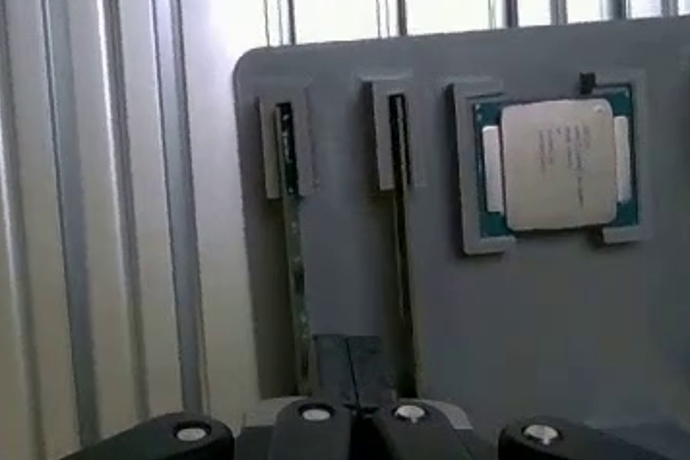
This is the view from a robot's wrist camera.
Query: For a two-finger grasp, how wide is the square silver-capped processor chip? Answer in inches.
Result: It measures about 1.6 in.
Query: Work out how far the grey plastic holder plate located at [574, 325] is from the square silver-capped processor chip located at [563, 164]. Answer in inches.
Result: Close to 2.4 in.
